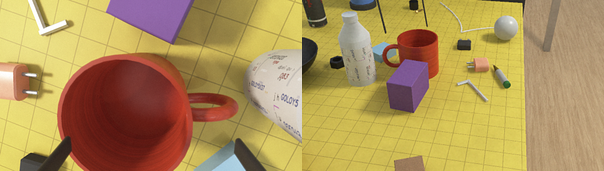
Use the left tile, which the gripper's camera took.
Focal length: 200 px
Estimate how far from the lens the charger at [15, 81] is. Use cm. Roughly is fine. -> Roughly 21 cm
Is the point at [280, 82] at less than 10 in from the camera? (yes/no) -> Yes
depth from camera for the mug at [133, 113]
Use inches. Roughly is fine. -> Roughly 9 in
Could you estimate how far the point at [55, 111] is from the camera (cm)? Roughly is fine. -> Roughly 23 cm
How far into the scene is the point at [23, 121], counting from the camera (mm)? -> Roughly 241 mm
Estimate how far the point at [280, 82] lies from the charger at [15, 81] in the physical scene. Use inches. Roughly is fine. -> Roughly 9 in
